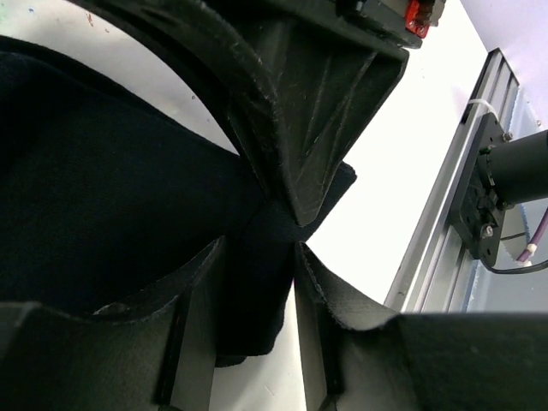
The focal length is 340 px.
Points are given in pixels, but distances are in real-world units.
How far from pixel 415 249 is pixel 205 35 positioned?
23.6 cm

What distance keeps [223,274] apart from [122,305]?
0.196 feet

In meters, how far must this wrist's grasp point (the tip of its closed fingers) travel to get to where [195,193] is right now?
0.039

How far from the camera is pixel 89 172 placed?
0.427ft

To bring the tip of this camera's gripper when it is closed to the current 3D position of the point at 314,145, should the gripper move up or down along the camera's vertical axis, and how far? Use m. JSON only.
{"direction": "up", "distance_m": 0.041}

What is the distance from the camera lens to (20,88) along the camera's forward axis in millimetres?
122

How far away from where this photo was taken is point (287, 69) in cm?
9.5

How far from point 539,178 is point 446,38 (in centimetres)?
21.2

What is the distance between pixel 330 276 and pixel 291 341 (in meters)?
0.086

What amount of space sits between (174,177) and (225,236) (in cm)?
3.5

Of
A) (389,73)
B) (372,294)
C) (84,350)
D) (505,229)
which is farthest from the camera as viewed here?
(505,229)

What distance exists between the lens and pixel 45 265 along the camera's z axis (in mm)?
115

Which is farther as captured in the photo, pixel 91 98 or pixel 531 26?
pixel 531 26

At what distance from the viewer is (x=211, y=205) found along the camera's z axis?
15.8 cm

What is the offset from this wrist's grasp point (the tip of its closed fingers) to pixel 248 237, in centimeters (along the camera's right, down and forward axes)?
(-0.6, -0.3, 1.1)

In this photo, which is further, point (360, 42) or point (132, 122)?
point (132, 122)

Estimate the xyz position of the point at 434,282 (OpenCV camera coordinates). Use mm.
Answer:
(126, 58, 259)

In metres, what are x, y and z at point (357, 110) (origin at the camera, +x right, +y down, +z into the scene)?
(0.033, -0.038, 0.130)

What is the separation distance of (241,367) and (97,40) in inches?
6.30

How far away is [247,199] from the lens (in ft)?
0.550

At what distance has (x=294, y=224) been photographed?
6.49 inches

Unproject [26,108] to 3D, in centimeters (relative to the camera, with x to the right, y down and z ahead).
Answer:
(-9.1, -3.7, 12.2)

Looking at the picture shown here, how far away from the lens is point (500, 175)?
1.051ft

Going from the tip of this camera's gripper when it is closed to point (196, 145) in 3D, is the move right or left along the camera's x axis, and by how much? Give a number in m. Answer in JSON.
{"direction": "left", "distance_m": 0.030}

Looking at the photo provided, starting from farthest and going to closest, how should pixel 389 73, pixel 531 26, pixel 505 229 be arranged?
pixel 531 26 → pixel 505 229 → pixel 389 73

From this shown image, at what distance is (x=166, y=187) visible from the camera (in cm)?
14.7

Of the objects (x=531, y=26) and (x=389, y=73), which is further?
(x=531, y=26)
